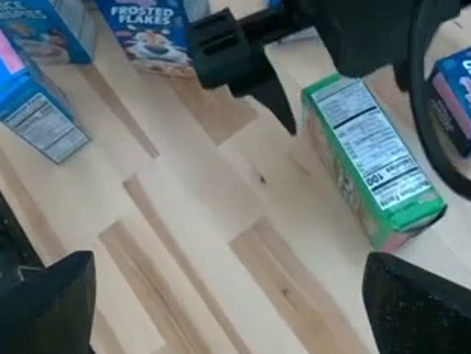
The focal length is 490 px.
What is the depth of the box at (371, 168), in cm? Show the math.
Real size ≈ 12.4 cm
Opposite edges: (315, 84), (415, 234)
Apparent size = sqrt((415 - 315)^2 + (234 - 84)^2) = 180 px
Distance from the camera = focal length * real size / apparent size = 490 * 12.4 / 180 = 33.8 cm
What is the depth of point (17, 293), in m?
0.08
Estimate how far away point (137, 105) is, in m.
0.46
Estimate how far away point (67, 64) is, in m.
0.49
